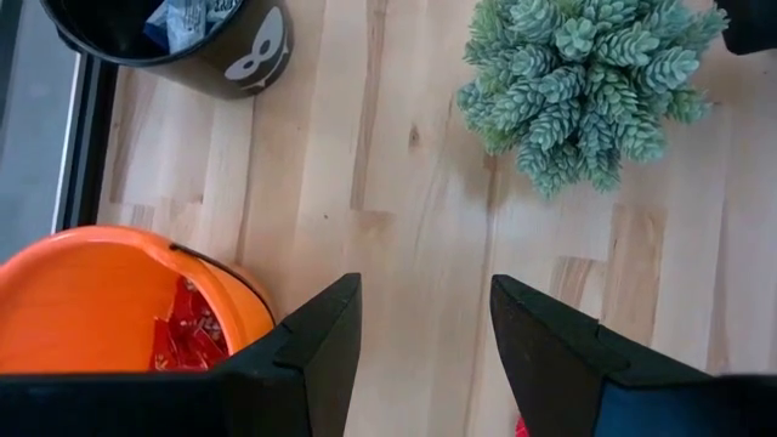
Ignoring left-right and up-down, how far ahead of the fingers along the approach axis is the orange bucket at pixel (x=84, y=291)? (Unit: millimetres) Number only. 128
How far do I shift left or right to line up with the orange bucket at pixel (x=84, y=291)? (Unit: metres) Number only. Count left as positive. +0.214
